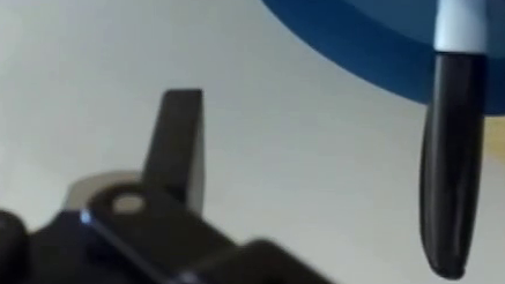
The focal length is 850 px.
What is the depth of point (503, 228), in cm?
64.8
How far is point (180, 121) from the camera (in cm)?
14.1
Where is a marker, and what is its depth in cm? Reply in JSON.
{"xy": [458, 97], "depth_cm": 19.5}
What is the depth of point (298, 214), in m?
0.591
